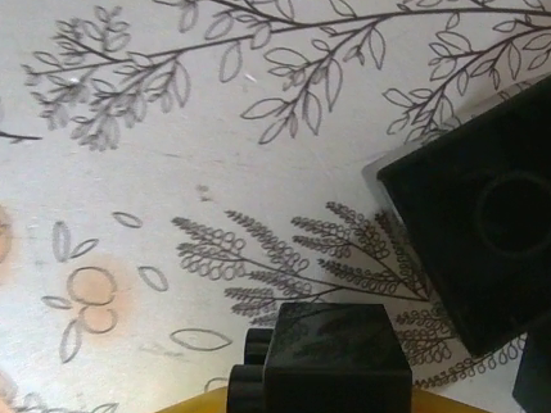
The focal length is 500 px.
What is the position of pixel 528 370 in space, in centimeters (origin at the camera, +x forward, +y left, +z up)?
(9.1, -4.8, -3.1)

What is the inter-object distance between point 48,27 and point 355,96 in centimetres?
5.7

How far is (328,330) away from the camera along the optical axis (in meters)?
0.078

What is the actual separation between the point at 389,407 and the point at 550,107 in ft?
0.155

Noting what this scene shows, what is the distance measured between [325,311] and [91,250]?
46 mm

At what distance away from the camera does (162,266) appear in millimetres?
97

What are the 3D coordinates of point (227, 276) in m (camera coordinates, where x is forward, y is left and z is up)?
(0.096, 0.009, -0.013)

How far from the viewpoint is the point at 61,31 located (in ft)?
0.306

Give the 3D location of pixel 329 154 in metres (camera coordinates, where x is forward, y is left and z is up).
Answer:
(0.093, -0.010, 0.010)

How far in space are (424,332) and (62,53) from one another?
0.086m

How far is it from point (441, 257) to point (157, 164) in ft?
0.176

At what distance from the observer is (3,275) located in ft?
0.323

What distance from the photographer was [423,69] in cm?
9.1

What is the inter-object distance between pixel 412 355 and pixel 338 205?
0.109 ft

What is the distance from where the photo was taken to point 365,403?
0.063m

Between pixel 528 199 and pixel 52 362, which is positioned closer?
pixel 528 199

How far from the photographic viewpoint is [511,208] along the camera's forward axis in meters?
0.071

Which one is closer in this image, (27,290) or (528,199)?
(528,199)

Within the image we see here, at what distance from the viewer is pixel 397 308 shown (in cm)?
9.5

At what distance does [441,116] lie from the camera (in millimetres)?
91

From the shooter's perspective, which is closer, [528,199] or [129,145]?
[528,199]
